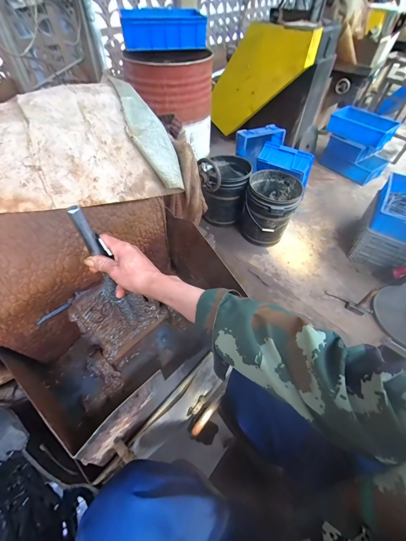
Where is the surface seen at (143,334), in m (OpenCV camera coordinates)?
(-0.146, 0.158, 0.609)

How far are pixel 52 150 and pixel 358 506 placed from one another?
0.607m

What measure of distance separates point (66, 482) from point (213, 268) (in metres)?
0.465

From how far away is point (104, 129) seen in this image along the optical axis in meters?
0.470

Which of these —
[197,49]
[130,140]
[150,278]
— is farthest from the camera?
[197,49]

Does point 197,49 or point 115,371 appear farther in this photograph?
point 197,49

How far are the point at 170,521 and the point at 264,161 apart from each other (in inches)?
74.81

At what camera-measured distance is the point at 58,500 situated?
468 millimetres

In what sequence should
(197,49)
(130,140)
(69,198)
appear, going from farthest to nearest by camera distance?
1. (197,49)
2. (130,140)
3. (69,198)

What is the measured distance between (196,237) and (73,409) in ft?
1.509

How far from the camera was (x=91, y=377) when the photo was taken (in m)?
0.576

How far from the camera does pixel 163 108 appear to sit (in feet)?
5.190

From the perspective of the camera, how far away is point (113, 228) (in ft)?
1.658

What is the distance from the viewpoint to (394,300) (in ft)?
5.359

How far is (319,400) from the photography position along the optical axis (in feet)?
0.865

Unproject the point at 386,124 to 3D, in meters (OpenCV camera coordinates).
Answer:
(1.606, -1.272, 2.160)

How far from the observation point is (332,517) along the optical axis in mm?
266

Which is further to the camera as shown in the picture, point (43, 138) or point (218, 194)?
point (218, 194)

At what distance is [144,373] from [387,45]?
2.825 m

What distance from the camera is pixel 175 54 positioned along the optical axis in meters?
1.765

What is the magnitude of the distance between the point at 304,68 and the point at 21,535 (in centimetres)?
292.0

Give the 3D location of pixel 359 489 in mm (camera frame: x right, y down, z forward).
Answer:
(150, 210, 238)
